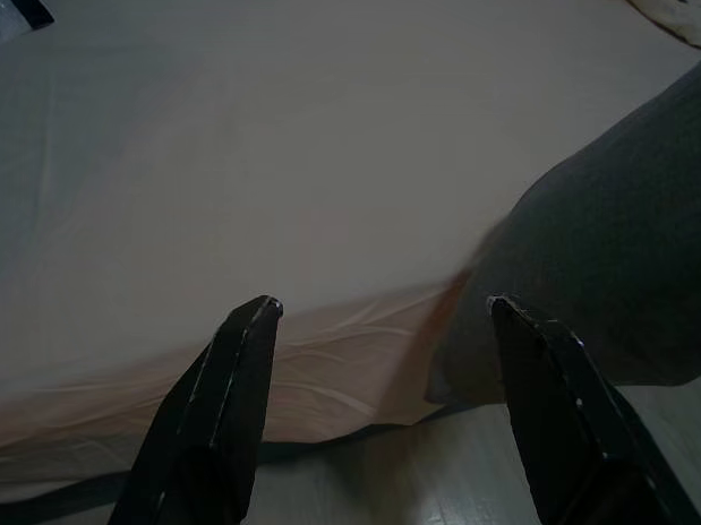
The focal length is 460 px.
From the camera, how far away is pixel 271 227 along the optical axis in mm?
484

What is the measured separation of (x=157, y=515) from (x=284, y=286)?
0.383 m

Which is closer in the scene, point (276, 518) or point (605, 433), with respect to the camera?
point (605, 433)

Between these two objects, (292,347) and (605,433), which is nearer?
(605,433)

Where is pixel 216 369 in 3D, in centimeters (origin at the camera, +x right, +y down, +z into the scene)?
(-2.3, 1.8, 7.9)

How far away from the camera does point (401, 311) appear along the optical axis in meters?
0.443

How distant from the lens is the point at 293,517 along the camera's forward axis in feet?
2.297

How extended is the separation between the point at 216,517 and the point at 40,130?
0.712 meters

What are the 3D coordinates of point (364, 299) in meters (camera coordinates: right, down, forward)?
(0.013, 0.035, 0.435)

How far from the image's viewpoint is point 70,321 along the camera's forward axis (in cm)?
42.7

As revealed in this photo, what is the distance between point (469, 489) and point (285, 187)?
541 mm

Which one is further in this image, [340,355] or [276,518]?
[276,518]

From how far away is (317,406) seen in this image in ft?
1.628

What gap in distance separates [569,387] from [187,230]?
0.468 meters

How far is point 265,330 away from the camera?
101mm

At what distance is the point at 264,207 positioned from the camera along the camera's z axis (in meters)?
0.503

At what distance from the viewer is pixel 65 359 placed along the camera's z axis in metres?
0.403

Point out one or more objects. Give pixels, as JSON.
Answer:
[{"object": "pillow", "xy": [598, 273]}]
